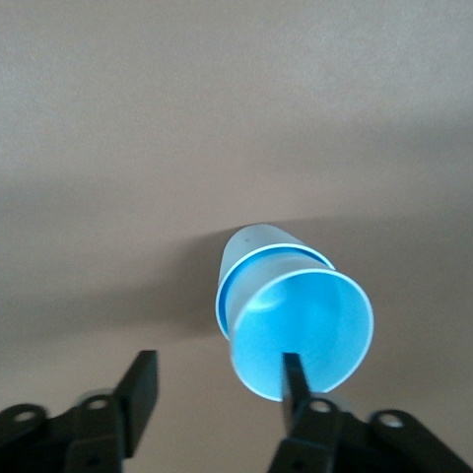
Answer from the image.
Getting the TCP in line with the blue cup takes 27 millimetres right and 42 millimetres up.
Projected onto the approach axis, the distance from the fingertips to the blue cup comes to 21 millimetres.
